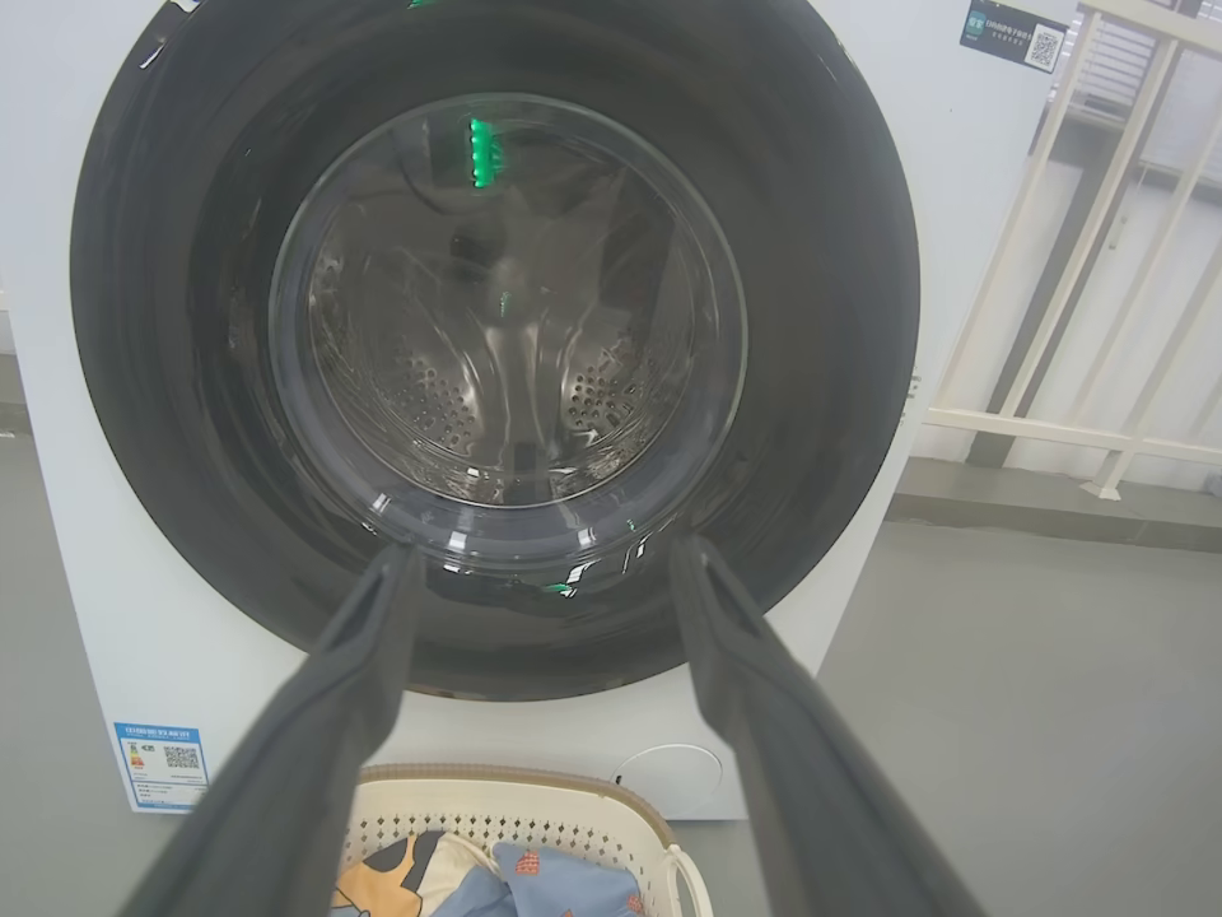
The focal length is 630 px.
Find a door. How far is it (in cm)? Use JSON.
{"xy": [820, 319], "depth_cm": 35.1}
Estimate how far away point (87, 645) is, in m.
0.440
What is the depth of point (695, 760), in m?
0.552
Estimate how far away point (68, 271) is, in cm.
33.1
